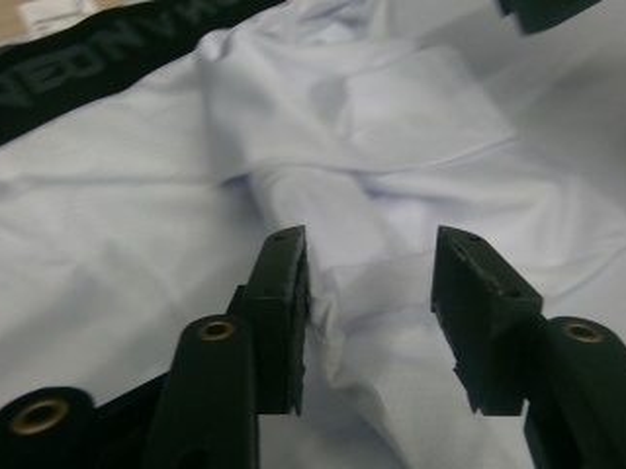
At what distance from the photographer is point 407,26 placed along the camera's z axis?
24.3 cm

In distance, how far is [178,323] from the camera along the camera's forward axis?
0.144 metres

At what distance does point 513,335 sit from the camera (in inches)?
2.73

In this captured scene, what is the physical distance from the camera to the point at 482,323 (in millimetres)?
73

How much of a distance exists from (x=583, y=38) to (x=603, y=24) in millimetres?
27

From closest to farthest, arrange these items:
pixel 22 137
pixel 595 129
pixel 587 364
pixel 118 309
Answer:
1. pixel 587 364
2. pixel 118 309
3. pixel 22 137
4. pixel 595 129

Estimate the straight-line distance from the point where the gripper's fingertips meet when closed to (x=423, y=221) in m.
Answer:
0.055

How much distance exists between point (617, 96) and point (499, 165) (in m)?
0.106

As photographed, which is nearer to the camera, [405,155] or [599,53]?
[405,155]

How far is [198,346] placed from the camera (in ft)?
0.211

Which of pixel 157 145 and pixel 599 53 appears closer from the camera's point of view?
pixel 157 145

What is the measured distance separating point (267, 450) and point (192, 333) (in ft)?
0.229

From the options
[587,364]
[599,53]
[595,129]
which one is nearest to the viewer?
[587,364]

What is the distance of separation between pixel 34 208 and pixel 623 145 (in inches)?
10.55

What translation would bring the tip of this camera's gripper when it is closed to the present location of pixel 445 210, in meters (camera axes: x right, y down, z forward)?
(0.036, -0.017, 0.052)

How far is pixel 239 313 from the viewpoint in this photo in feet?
0.239

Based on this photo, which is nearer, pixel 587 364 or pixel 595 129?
pixel 587 364

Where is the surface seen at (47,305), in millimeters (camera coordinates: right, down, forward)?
(-87, 23, 143)

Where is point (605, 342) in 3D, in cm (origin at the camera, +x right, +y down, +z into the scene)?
(4.4, 1.6, 6.2)

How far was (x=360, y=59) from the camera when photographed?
21.1cm

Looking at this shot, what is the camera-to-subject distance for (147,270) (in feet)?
0.499

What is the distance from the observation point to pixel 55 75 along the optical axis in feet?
0.595

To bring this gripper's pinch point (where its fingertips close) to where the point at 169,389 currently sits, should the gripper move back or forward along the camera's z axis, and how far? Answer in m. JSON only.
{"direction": "back", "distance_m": 0.057}

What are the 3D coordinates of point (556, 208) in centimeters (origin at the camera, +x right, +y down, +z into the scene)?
(10.7, -1.2, 18.0)

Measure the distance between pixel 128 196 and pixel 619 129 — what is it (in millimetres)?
241

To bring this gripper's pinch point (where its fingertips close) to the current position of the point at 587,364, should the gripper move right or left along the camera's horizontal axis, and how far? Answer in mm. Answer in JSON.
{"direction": "right", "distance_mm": 23}

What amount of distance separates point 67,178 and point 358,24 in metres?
0.168
